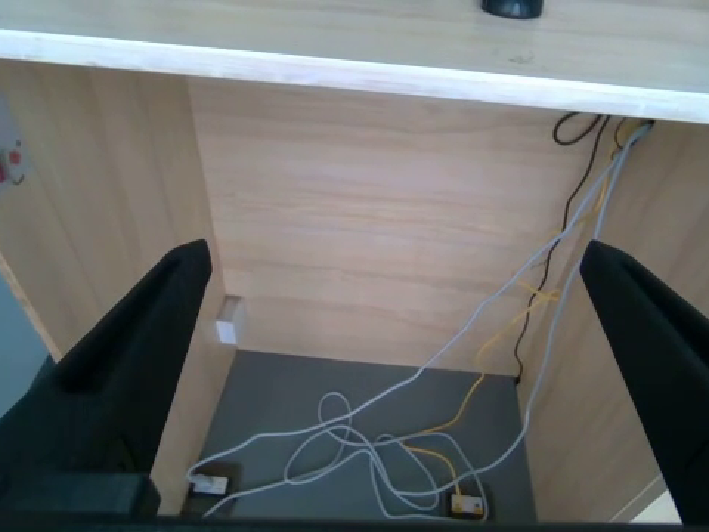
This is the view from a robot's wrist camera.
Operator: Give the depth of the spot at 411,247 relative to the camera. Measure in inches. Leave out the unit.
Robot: 39.2
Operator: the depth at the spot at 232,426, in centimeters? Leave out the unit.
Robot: 114.4
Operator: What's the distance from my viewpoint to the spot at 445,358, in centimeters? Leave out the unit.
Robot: 122.6
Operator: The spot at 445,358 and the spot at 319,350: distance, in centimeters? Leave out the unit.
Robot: 31.9
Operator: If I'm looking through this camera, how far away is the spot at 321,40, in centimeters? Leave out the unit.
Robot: 29.5
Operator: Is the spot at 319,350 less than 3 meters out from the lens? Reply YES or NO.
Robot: YES
